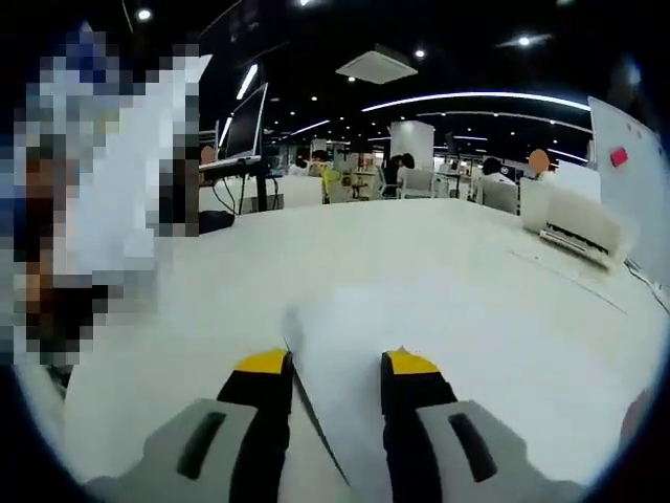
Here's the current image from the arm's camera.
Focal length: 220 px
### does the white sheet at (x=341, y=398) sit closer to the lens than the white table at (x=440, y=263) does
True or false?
True.

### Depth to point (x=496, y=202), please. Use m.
The depth is 1.83m.

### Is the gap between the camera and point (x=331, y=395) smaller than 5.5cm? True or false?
False.

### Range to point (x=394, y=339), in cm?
It's roughly 14cm from the lens.

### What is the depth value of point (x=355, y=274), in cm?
It's roughly 23cm from the lens.

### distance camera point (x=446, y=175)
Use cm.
Somewhere near 295cm.

